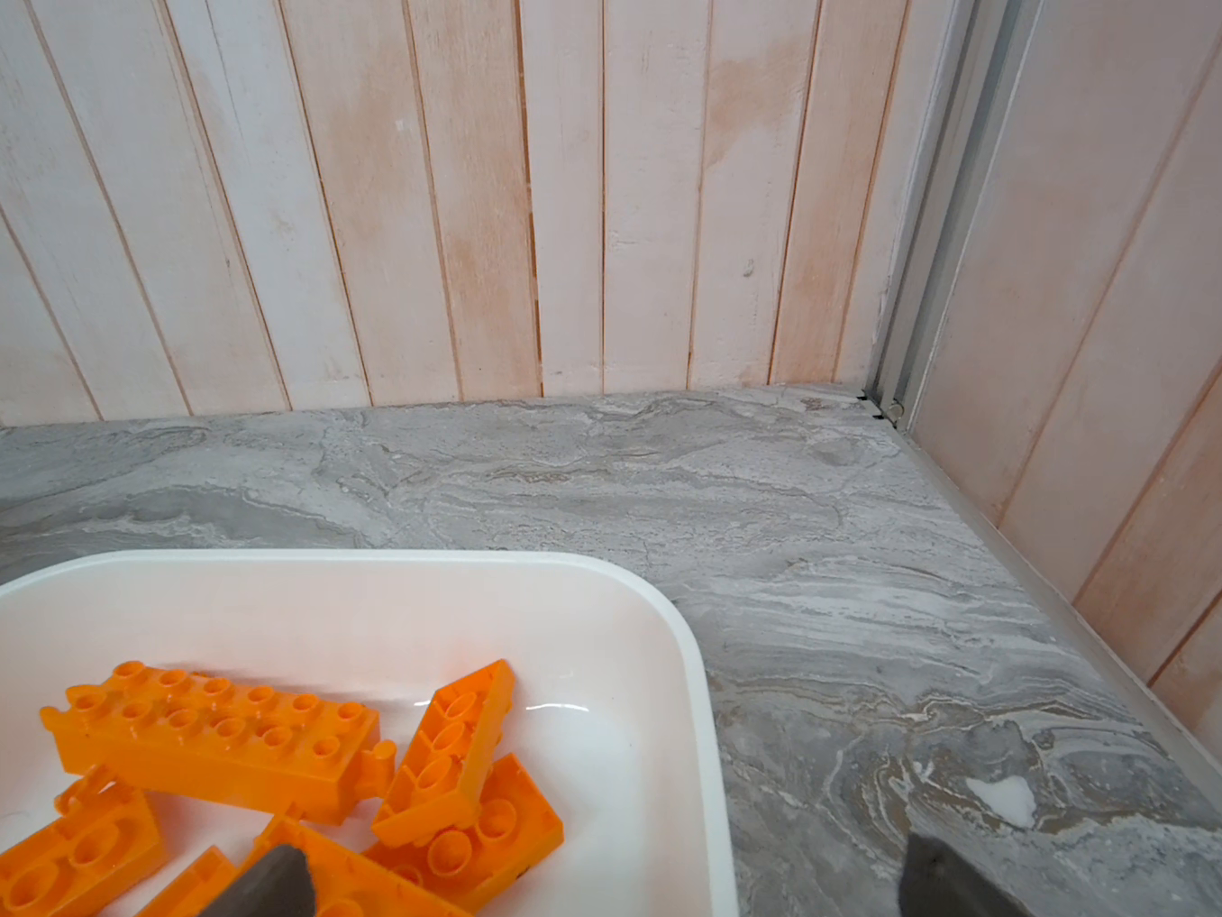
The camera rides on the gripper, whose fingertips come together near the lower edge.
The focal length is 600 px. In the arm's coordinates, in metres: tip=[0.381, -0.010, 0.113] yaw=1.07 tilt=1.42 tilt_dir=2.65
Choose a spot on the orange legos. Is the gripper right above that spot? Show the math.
Orange legos: at (216, 731)
Going straight down, the gripper lands: below the image
Error right in the image ≈ -0.125 m
Error up in the image ≈ 0.078 m
Image right, in the arm's axes = (cos(yaw), sin(yaw)) = (cos(1.07), sin(1.07)) = (0.480, 0.877)
Image up, in the arm's axes = (-sin(yaw), cos(yaw)) = (-0.877, 0.480)
Move = error right · image right + error up · image up = -0.125 · (0.480, 0.877) + 0.078 · (-0.877, 0.480) = (-0.128, -0.072) m
New position = tip + move = (0.381, -0.010) + (-0.128, -0.072) = (0.253, -0.082) m
Length of the move = √((-0.128)² + (-0.072)²) = 0.147 m
Lined up (within 0.02 m)? 0.147 ≥ 0.02, so no
